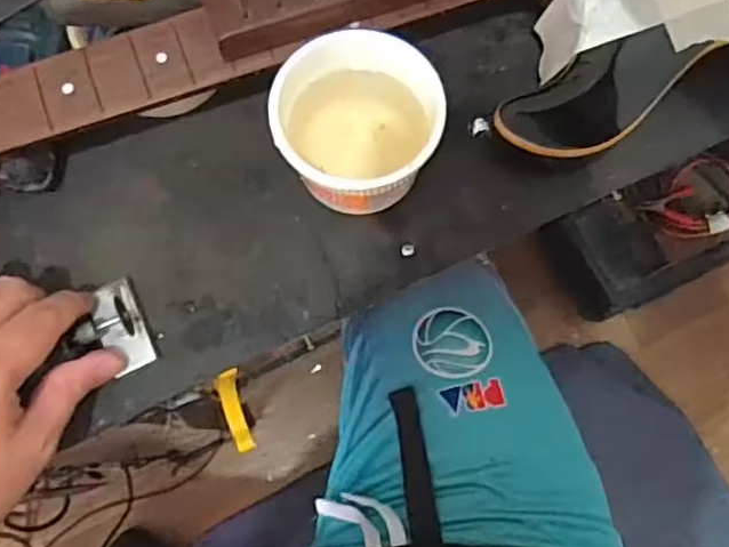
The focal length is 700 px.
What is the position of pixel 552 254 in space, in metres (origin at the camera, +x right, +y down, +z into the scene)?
(0.306, -0.034, 1.137)

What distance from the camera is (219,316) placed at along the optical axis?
0.429 meters

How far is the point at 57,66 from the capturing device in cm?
38.6

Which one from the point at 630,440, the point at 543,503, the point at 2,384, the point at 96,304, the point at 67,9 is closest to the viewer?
the point at 2,384

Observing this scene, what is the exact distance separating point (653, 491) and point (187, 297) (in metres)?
0.983

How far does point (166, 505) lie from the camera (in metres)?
1.106

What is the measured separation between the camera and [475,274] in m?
0.616

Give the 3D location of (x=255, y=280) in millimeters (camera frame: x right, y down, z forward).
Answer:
(-66, 3, 431)

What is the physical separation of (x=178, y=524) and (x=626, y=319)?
78.3 centimetres

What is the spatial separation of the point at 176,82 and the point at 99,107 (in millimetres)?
43

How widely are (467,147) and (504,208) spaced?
45 millimetres

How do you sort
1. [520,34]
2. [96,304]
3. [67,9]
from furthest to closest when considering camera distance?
[520,34], [96,304], [67,9]

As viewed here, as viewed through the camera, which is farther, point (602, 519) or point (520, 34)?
point (602, 519)

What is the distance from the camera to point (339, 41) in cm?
38.0

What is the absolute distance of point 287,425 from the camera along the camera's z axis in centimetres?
116.1

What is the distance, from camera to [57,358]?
0.376 metres

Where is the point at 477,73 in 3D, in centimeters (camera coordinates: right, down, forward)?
(7.5, -13.4, 46.0)

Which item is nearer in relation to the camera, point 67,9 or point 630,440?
point 67,9

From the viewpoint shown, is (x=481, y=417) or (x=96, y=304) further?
(x=481, y=417)

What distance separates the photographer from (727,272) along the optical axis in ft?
3.791

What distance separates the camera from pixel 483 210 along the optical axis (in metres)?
0.442

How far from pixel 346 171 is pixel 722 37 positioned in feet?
0.800

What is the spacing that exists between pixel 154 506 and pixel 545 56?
0.927 m
